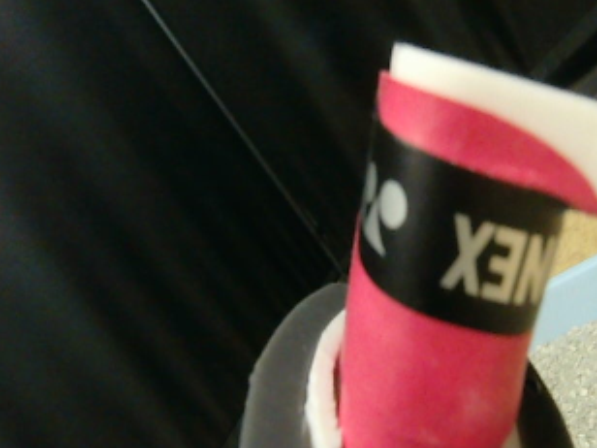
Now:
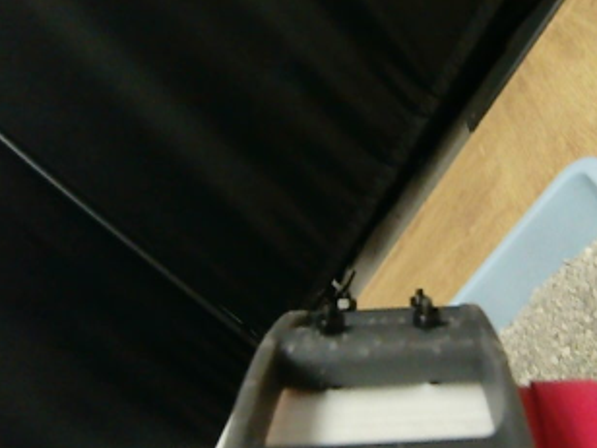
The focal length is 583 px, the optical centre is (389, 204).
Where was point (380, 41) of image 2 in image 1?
[492, 9]
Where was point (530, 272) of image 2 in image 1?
[573, 316]
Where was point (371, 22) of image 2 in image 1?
out of view
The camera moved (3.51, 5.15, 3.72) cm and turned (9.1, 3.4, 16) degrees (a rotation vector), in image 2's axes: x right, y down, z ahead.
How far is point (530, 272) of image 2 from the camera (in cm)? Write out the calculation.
Same point in image 1: (573, 316)
Lens distortion: small
Corrected for the turn = (573, 316) rotated by (-9.1, -3.4, -16) degrees = (579, 359)
Disparity in y = 359 − 272 = 87 px
Pixels from centre = 359 − 204 = 155 px
Depth = (focal length × move down − pixels from centre × move ahead) ÷ disparity = (583 × 5.15 − 155 × 3.72) ÷ 87 = (3002.45 − 576.6) ÷ 87 = 2425.85 ÷ 87 = 27.9 cm
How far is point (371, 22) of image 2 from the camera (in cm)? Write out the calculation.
Same point in image 1: out of view, so can't triangulate
Depth ≈ 63.4 cm
